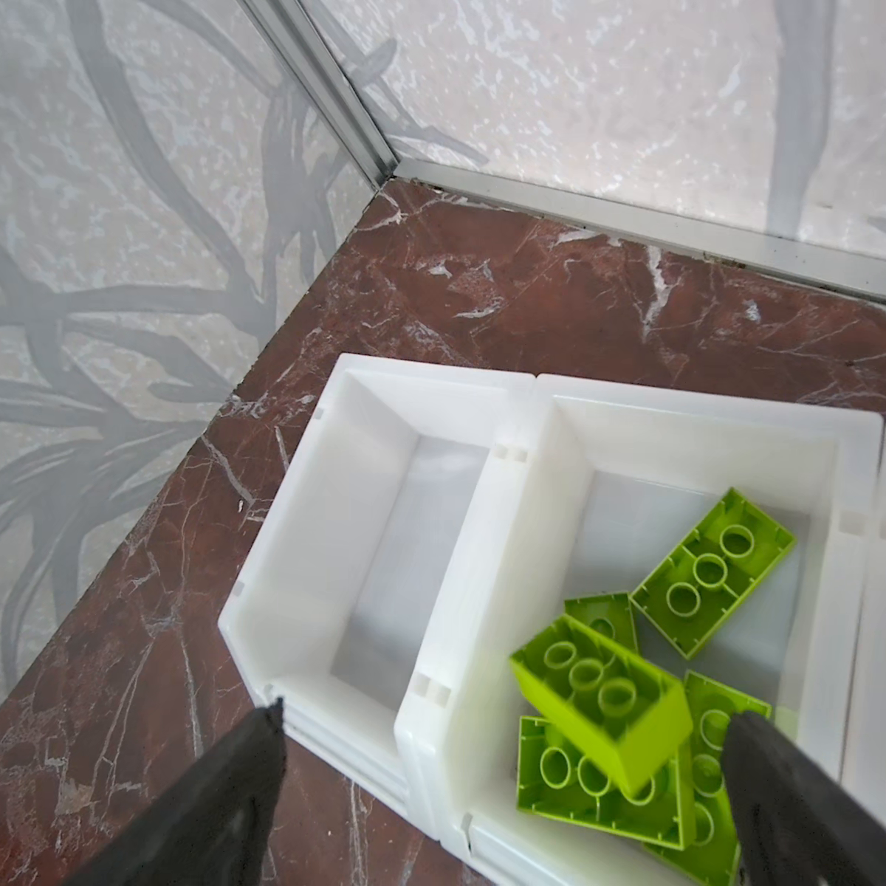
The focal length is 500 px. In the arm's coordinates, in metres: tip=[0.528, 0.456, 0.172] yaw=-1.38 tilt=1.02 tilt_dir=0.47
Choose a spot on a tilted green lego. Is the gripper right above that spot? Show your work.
Tilted green lego: pixel (600, 706)
Spot straight below the gripper: (597, 731)
Gap right in the image ≈ 0.002 m
Gap up in the image ≈ 0.007 m
Image right, in the arm's axes = (cos(yaw), sin(yaw)) = (cos(-1.38), sin(-1.38)) = (0.190, -0.982)
Image up, in the arm's axes = (-sin(yaw), cos(yaw)) = (0.982, 0.190)
Move = gap right × image right + gap up × image up = 0.002 × (0.190, -0.982) + 0.007 × (0.982, 0.190) = (0.007, -0.001) m
Target = tip + move = (0.528, 0.456) + (0.007, -0.001) = (0.535, 0.455) m
Length of the move = √(0.007² + (-0.001)²) = 0.007 m
Lined up (within 0.02 m)? 0.007 < 0.02, so yes
